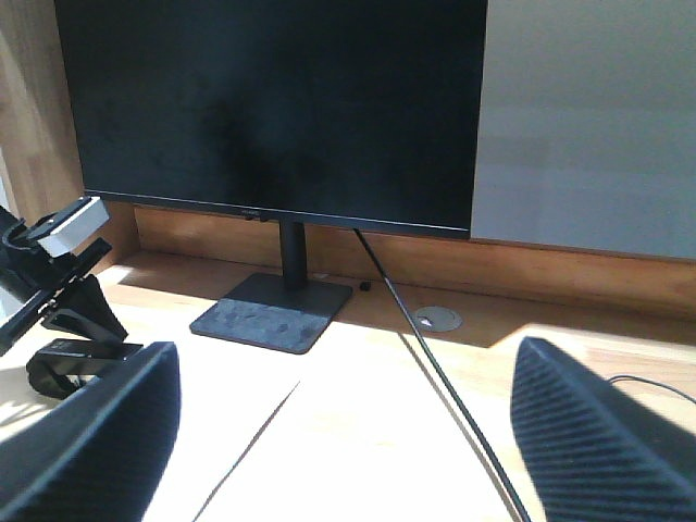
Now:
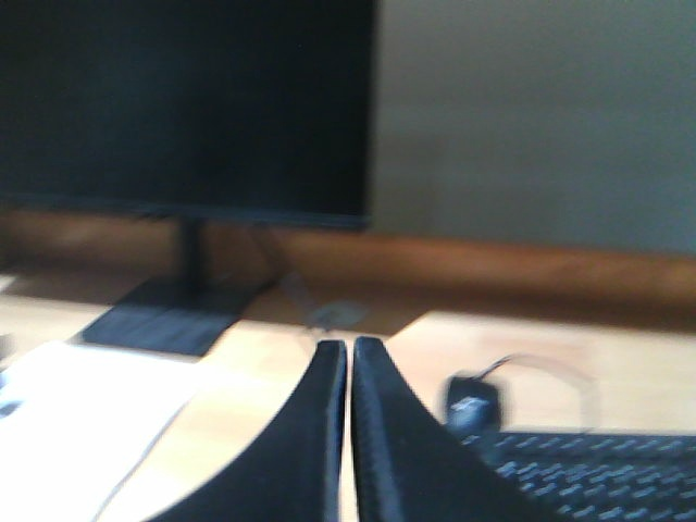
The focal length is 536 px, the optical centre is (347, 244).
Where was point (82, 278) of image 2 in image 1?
[191, 272]
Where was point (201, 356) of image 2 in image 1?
[304, 351]
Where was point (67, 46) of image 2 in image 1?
[190, 57]
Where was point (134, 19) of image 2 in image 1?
[251, 31]
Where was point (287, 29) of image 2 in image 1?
[398, 38]
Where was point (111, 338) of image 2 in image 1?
[219, 330]
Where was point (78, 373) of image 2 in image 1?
[190, 362]
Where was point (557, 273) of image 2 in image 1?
[672, 289]
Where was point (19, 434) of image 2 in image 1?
hidden
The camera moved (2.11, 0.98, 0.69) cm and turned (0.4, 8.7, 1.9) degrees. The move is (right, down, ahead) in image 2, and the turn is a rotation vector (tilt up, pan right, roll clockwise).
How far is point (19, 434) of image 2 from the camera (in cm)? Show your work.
In image 1: hidden, so can't triangulate
Estimated depth ≈ 50.8 cm
